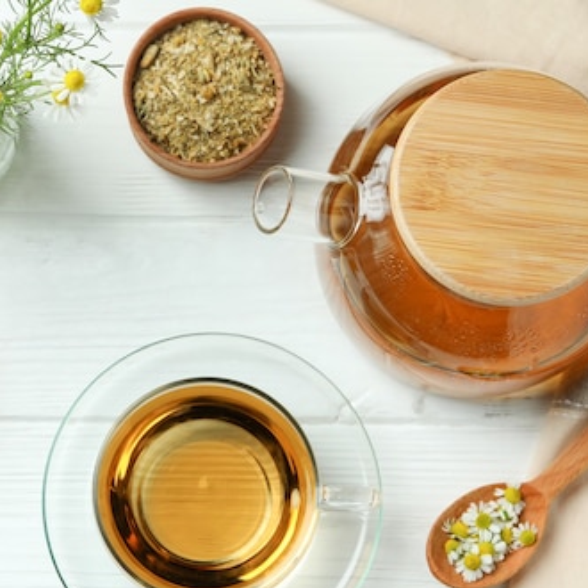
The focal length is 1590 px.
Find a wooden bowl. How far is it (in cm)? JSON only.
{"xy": [207, 98], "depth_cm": 69.7}
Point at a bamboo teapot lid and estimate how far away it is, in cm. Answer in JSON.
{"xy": [510, 186], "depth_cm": 61.0}
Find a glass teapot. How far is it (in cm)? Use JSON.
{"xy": [489, 228], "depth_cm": 60.5}
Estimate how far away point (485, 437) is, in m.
0.725
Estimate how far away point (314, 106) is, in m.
0.734
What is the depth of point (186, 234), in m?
0.730
